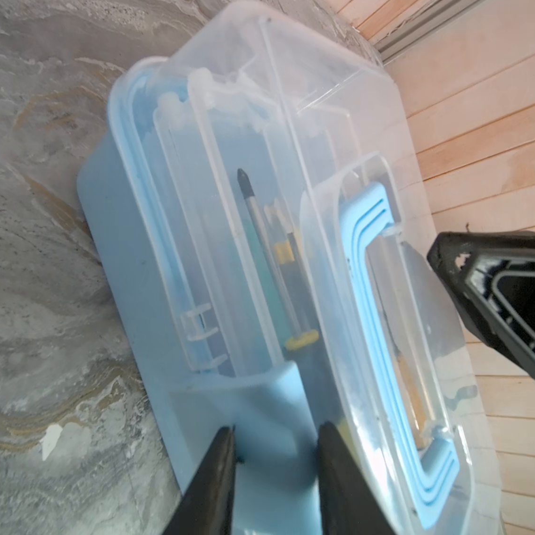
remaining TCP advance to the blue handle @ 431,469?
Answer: 0.8 in
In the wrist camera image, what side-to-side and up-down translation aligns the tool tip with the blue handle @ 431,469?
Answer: right: 2.6 in, down: 1.7 in
